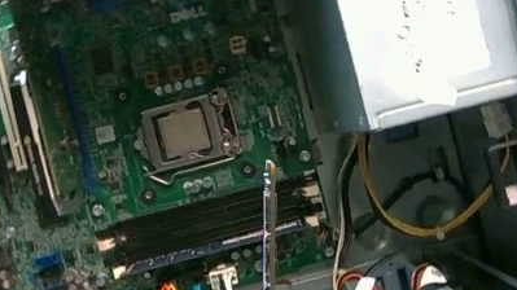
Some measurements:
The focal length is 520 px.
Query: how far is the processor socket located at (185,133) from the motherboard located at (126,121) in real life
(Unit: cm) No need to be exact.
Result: 5 cm
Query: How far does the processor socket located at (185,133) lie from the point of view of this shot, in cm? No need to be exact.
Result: 37 cm
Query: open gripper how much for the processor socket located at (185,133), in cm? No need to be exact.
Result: 7 cm
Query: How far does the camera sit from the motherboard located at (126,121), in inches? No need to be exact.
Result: 15 in
